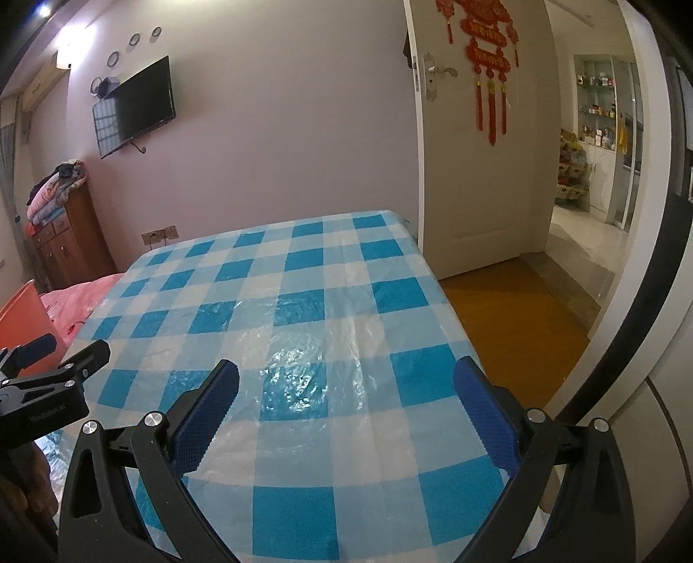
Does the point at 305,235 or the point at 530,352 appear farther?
the point at 530,352

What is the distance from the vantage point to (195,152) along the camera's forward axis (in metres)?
1.226

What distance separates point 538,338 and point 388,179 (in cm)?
113.6

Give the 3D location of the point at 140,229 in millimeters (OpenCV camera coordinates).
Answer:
(-1519, -415, 1464)

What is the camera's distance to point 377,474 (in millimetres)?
145

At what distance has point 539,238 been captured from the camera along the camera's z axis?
1446mm

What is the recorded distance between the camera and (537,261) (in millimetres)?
1460

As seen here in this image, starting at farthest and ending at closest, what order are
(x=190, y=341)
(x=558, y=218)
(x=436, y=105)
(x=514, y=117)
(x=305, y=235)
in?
(x=558, y=218)
(x=514, y=117)
(x=436, y=105)
(x=305, y=235)
(x=190, y=341)

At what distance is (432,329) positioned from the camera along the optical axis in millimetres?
251

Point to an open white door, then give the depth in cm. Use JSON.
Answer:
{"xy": [477, 152], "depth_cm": 99.7}

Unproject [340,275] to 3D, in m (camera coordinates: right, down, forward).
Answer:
(-0.011, -0.015, 0.344)

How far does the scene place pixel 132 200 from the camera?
133.4 cm

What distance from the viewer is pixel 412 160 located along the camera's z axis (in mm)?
1333

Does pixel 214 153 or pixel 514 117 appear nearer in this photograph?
pixel 514 117

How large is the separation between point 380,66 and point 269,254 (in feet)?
4.177

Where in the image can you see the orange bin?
(22, 312)

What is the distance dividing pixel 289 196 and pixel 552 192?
5.443 feet

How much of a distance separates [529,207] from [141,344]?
1.761 meters

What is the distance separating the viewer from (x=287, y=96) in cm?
110.3
